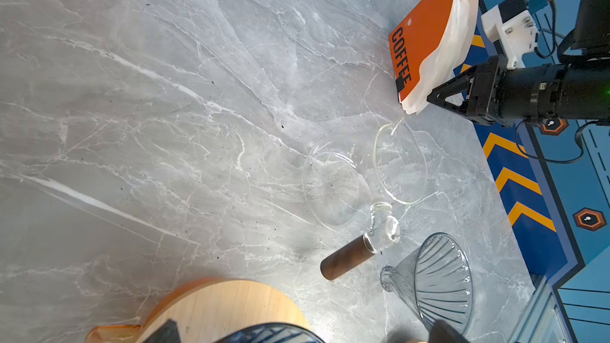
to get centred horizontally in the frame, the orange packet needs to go left.
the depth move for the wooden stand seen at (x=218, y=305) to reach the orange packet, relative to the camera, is farther
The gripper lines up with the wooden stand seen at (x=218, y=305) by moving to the left.
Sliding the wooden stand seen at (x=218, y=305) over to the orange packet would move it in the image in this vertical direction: up.
